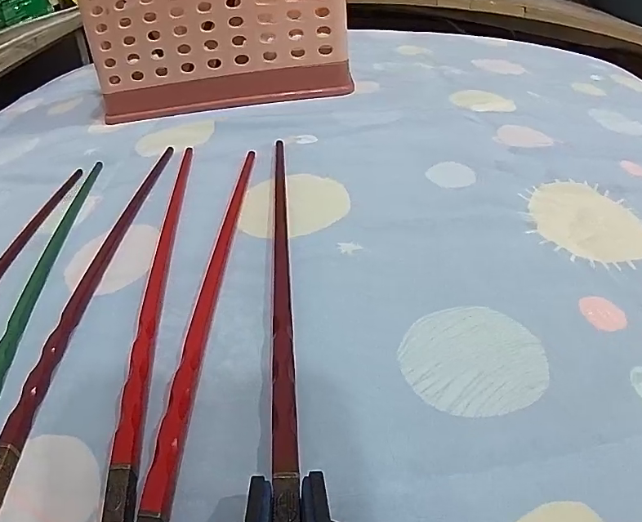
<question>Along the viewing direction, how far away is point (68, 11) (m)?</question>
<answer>It's about 0.633 metres away.</answer>
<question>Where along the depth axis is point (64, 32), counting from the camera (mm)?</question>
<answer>Somewhere near 541 millimetres.</answer>
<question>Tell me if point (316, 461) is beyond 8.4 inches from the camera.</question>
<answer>nope</answer>
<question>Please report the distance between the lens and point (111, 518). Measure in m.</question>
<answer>Close to 0.113 metres.</answer>
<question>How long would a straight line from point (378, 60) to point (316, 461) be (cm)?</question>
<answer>Roughly 37.4 centimetres in a straight line.</answer>
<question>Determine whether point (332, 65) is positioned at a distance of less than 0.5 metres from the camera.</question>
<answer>yep</answer>
